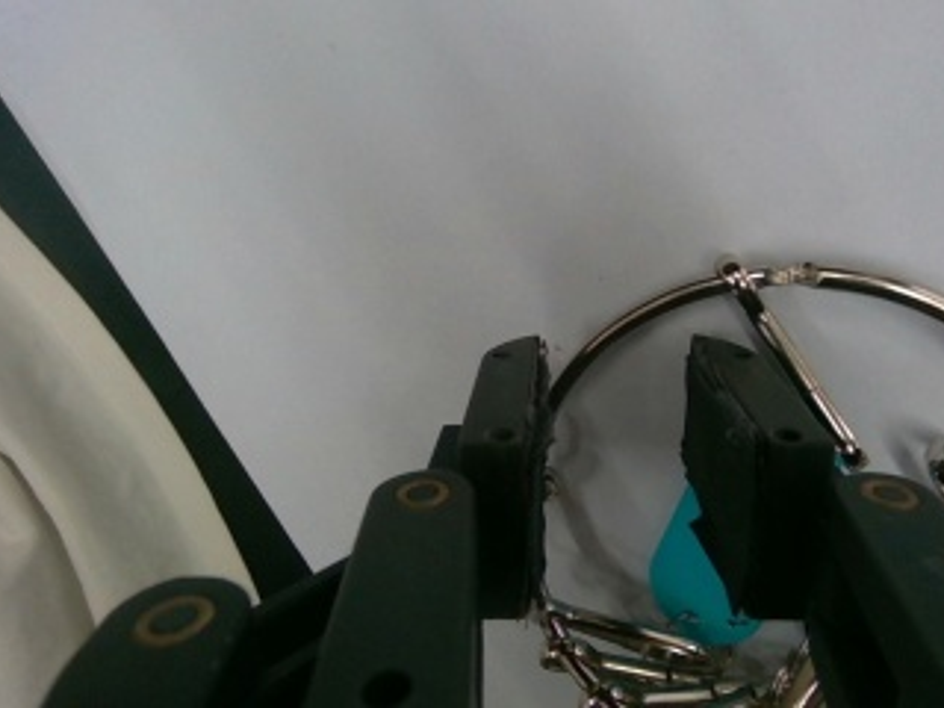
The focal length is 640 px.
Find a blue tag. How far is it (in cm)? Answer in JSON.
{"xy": [685, 582], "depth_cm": 11.7}
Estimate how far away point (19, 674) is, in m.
0.223
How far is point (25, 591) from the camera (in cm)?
22.6
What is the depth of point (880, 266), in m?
0.100
